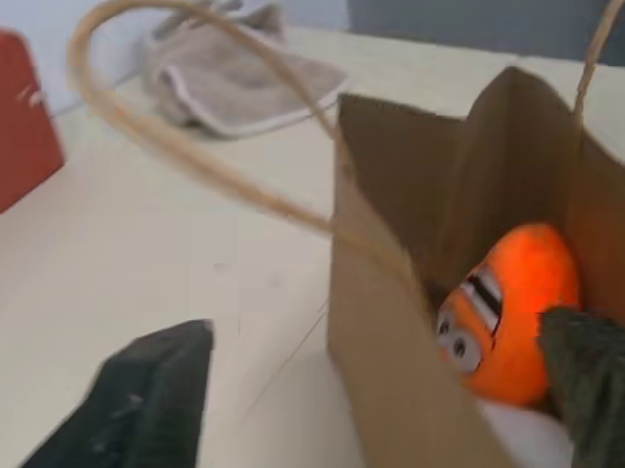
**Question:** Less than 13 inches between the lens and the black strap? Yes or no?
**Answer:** I don't see any black strap in this image.

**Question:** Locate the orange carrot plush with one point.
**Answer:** (508, 294)

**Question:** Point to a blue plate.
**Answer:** I can't see the blue plate here.

